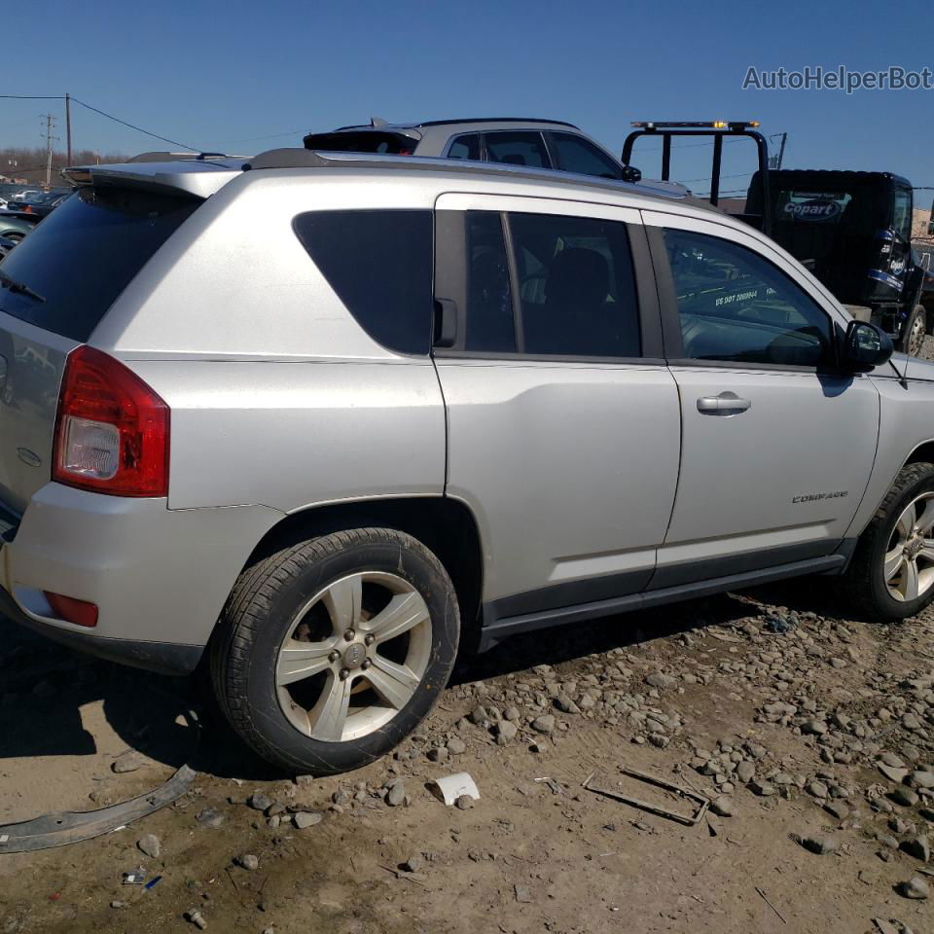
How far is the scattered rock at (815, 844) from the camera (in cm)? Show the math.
Edges: (797, 842), (835, 844)
True size ≈ 11.8 cm
Size in pixels = sqrt((835 - 797)^2 + (844 - 842)^2) = 38 px
Focal length ≈ 980 px
Distance = focal length * true size / size in pixels = 980 * 11.8 / 38 = 304.3 cm
